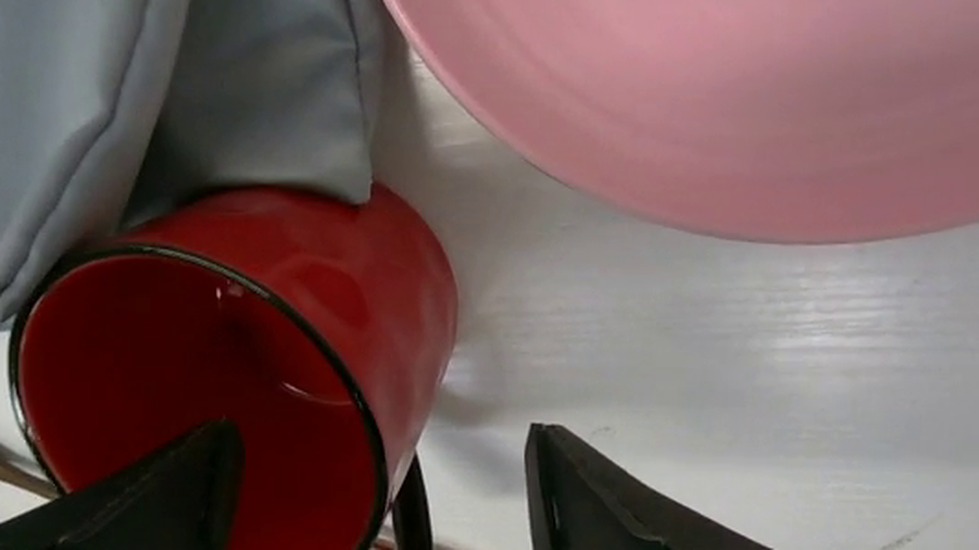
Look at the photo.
Input: From where this photo was taken, how far away is the plate near (686, 59)?
Options: 47.8 centimeters | 33.7 centimeters | 16.7 centimeters | 23.7 centimeters
Output: 16.7 centimeters
Input: teleop check: sideways distance from claw to the plate near (686, 59)?
Options: left: 7.0 centimeters | right: 7.0 centimeters
Output: right: 7.0 centimeters
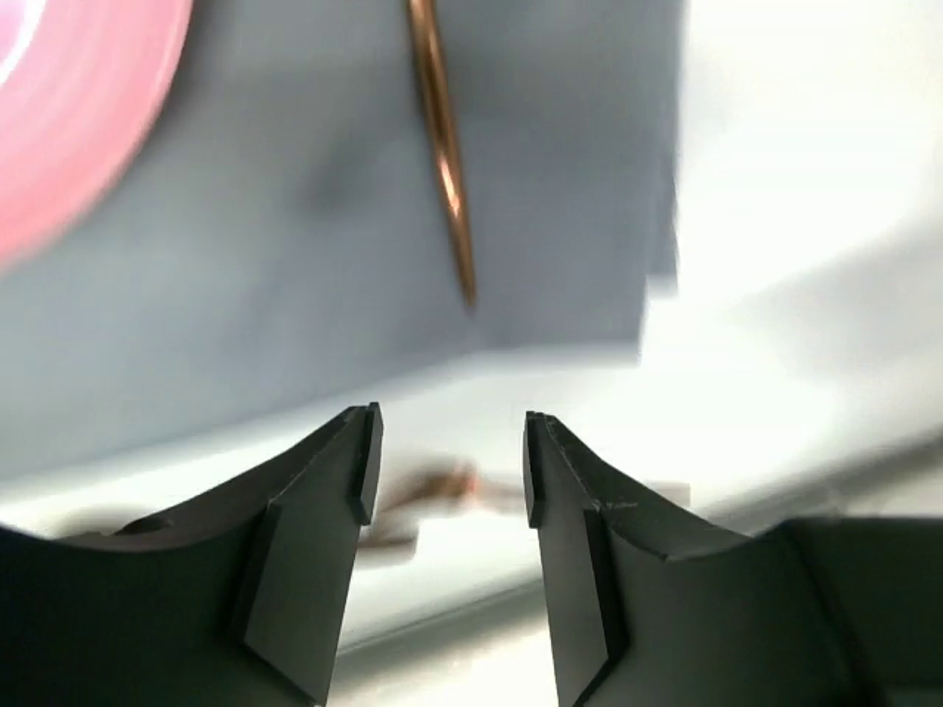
Input: From where this photo was taken, how far away is the copper utensil near (442, 162)?
Options: 9.8 centimeters | 18.3 centimeters | 34.1 centimeters
Output: 18.3 centimeters
Input: teleop check: sideways distance from claw to the copper utensil near (442, 162) in centimetres?
Output: left: 0.4 centimeters
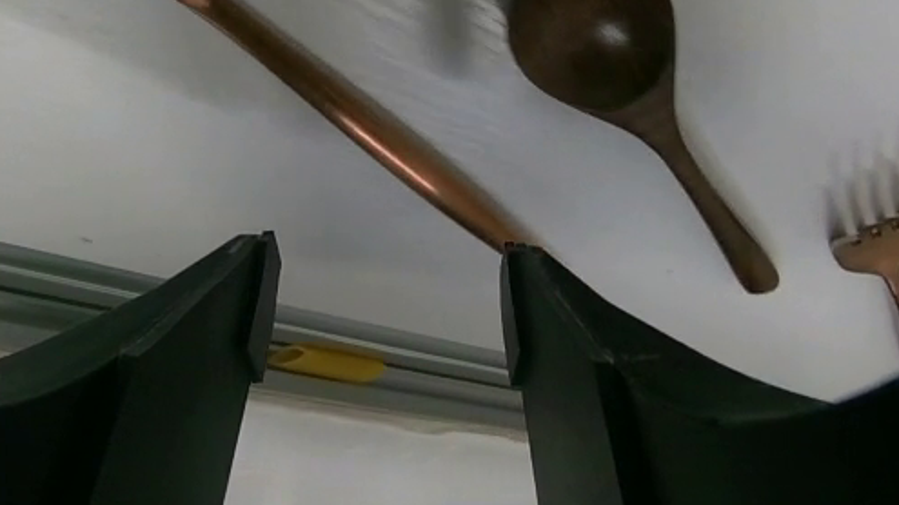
Input: From where this photo was taken, how far away is the fork near (885, 258)?
Options: 11.3 centimeters | 22.7 centimeters | 5.6 centimeters
Output: 22.7 centimeters
Input: teleop check: sideways distance from claw to the fork near (885, 258)?
Options: right: 15.7 centimeters | left: 15.7 centimeters
Output: right: 15.7 centimeters
